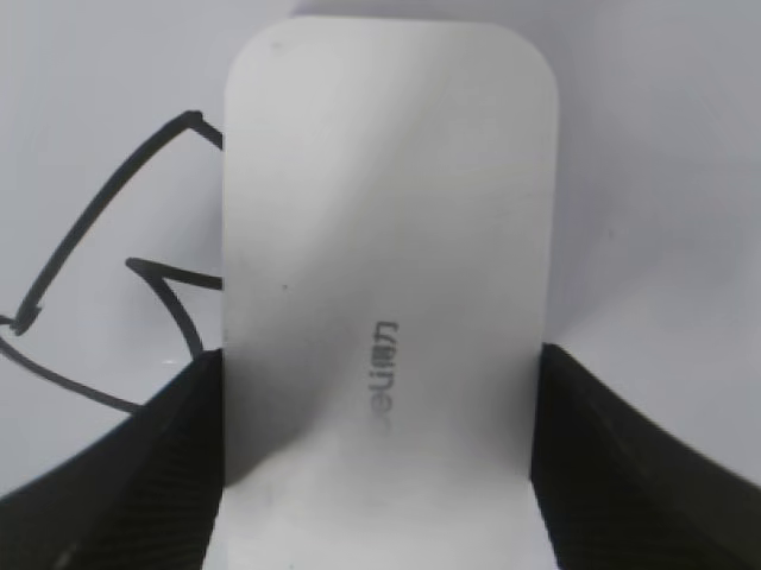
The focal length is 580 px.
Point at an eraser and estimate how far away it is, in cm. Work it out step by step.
Pixel: (388, 272)
Opposite edges: (223, 292), (546, 296)
Span in the image = √((546 − 223)² + (296 − 292)²) = 323 px
Real span ≈ 6.0 cm
Distance = focal length × real span ÷ span in the image = 580 × 6.0 ÷ 323 = 10.8 cm
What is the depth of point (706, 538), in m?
0.06
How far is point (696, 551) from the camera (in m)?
0.06
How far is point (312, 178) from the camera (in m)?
0.10
